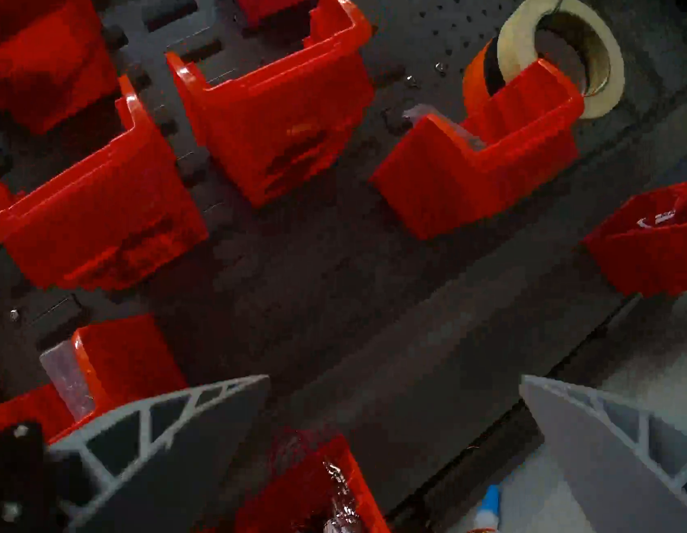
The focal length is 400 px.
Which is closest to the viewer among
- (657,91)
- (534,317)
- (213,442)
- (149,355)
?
(213,442)

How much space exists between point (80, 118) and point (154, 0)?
0.444 ft

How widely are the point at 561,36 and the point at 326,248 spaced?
0.949ft

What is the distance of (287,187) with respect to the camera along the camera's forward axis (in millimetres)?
328

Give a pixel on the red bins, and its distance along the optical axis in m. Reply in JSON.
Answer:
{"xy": [267, 531], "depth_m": 0.280}

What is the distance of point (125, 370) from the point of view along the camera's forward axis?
21.7 centimetres

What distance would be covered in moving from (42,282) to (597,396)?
9.52 inches

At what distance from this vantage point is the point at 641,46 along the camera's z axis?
454 millimetres

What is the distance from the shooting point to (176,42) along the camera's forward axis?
1.162 ft

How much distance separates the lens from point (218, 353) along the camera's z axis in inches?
13.13

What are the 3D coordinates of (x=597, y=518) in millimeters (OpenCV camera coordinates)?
(52, 53, 69)

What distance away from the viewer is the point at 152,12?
1.158 feet

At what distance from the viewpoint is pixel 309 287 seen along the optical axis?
35.2 cm

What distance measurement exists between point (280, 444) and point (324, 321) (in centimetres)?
11.3

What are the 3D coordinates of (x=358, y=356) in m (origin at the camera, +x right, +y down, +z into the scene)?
(0.013, 0.082, 0.356)

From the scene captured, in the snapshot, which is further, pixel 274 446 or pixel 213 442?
pixel 274 446

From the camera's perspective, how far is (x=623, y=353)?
417 millimetres
